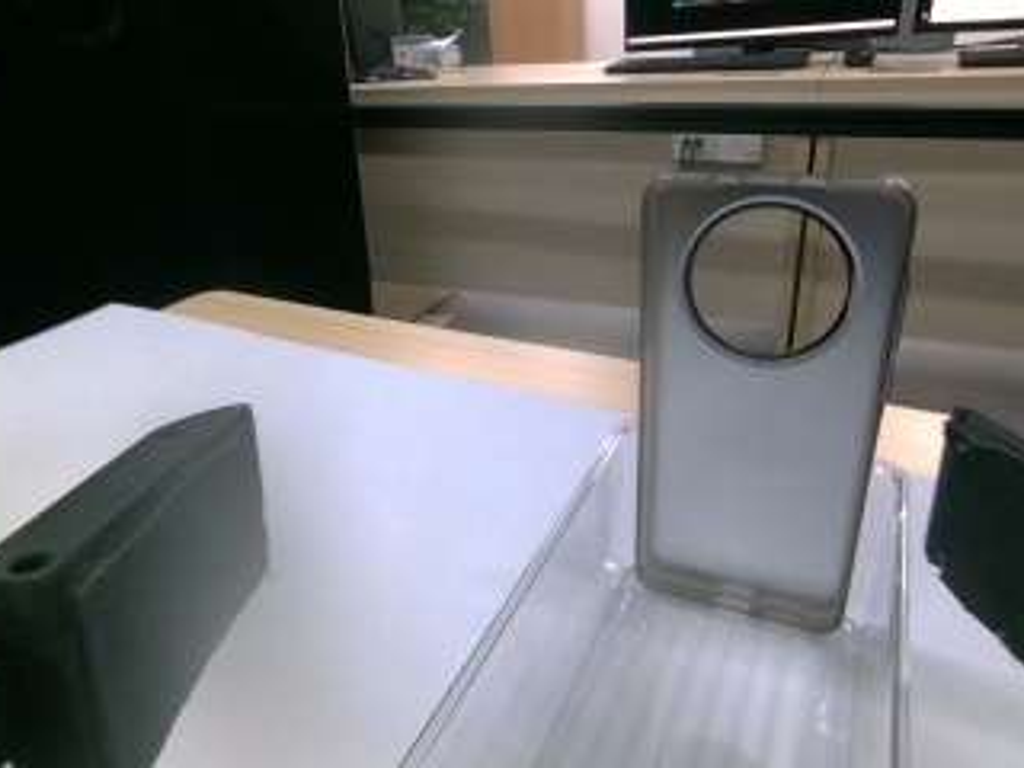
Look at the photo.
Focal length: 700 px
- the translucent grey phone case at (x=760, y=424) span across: 8 cm
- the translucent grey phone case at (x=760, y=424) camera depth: 24 cm
